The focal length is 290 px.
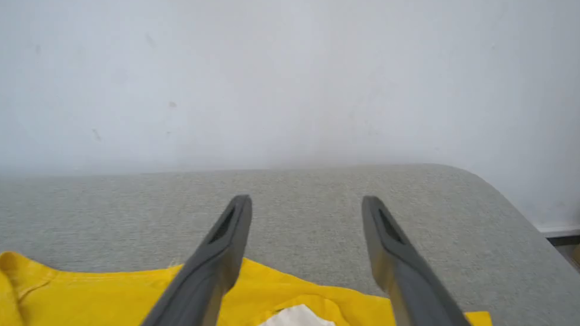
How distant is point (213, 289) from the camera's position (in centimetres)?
7.4

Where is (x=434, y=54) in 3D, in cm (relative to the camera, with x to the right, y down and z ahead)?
(20.1, -15.2, 39.5)

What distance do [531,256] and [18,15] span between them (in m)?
0.627

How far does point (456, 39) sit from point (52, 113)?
57.9 cm

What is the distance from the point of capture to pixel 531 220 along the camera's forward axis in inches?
24.32

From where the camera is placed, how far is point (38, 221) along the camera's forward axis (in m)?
0.290

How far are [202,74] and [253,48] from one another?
0.080 metres

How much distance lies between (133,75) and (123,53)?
30mm

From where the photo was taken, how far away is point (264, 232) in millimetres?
277

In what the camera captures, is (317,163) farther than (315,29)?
Yes

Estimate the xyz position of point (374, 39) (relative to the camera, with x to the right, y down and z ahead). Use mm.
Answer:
(111, -163, 382)

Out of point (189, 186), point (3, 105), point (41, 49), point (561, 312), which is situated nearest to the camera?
point (561, 312)

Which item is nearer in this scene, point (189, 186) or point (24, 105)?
point (189, 186)

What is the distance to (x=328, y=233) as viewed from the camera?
278mm

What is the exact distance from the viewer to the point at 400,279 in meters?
0.075

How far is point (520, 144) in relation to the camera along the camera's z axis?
1.613 ft

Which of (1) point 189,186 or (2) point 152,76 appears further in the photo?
(2) point 152,76

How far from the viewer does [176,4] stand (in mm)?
352

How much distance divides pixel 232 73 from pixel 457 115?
1.158 feet

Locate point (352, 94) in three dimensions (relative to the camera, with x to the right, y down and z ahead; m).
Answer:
(0.092, -0.102, 0.429)

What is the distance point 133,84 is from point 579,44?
639 millimetres

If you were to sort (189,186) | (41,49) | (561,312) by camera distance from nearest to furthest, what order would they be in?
(561,312), (189,186), (41,49)

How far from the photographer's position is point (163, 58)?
39.0 cm
